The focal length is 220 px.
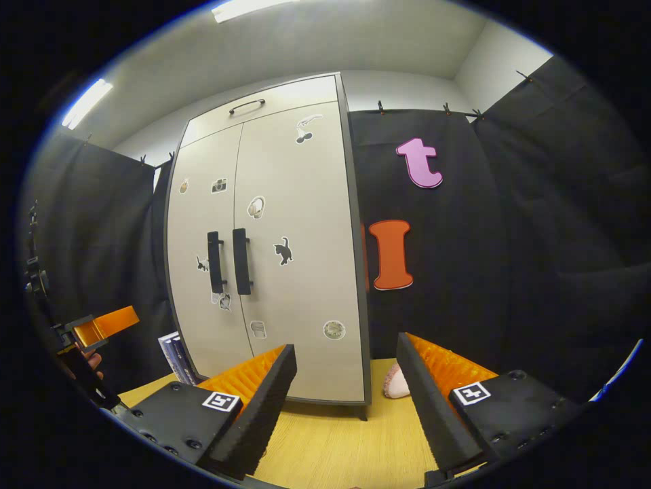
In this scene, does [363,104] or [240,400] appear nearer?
[240,400]

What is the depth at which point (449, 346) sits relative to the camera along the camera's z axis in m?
0.792

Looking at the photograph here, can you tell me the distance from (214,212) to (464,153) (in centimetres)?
108.4

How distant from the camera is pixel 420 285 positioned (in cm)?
83.3

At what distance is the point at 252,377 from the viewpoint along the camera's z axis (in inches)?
3.74

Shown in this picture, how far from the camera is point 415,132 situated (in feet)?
2.843

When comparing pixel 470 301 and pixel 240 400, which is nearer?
pixel 240 400

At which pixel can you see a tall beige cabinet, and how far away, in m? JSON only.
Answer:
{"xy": [284, 257], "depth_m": 0.417}

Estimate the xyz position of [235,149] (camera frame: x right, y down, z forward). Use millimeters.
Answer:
(-230, -273, 465)

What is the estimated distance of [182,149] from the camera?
0.518 m

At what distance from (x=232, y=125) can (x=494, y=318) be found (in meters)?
1.330

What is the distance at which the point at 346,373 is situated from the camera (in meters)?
0.385

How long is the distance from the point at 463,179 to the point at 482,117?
1.715ft

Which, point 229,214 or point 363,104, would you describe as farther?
point 363,104

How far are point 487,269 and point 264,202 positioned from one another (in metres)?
0.932

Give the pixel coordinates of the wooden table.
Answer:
(338,441)

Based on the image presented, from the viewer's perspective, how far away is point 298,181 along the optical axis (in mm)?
420

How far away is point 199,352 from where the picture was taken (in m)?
0.473

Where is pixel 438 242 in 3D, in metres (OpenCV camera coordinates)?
(0.474, -0.014, 0.824)
